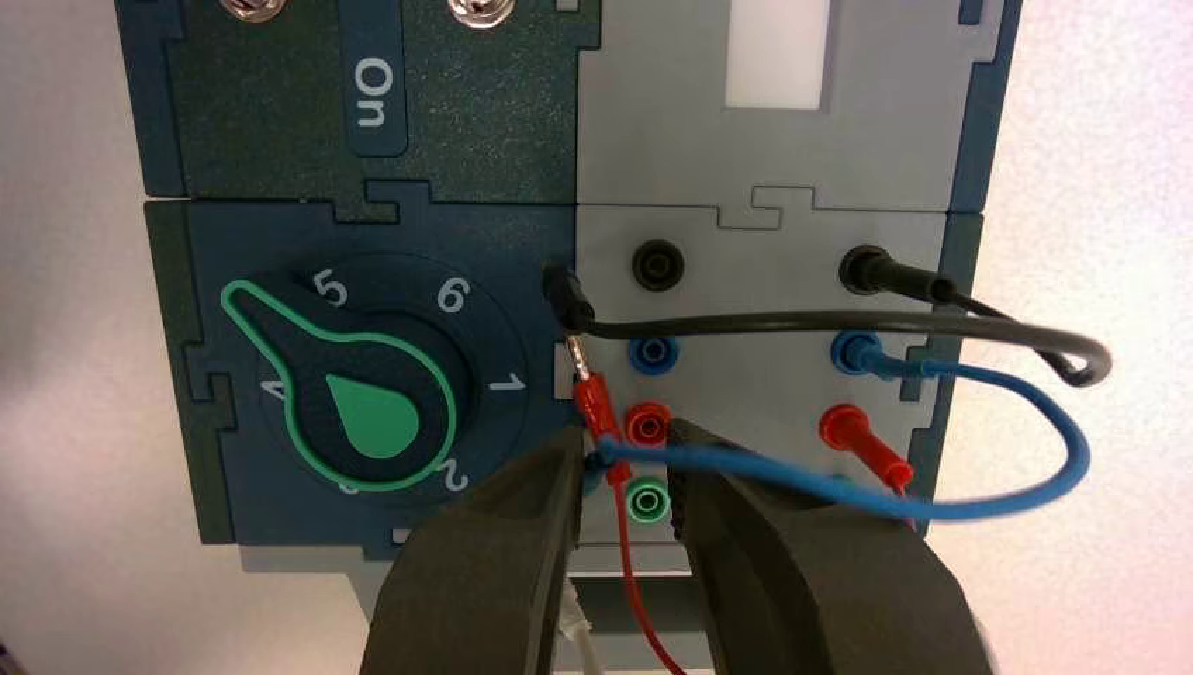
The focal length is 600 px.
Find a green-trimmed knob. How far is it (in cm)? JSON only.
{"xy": [372, 414], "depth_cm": 14.4}
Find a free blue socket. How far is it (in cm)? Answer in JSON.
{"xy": [652, 353], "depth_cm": 16.4}
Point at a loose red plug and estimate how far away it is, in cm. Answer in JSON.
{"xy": [594, 405], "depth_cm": 16.1}
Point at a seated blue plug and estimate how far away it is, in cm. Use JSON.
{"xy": [854, 350], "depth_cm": 16.2}
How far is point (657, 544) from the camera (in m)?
0.179
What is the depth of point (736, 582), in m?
0.109
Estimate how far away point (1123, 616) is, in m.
0.299
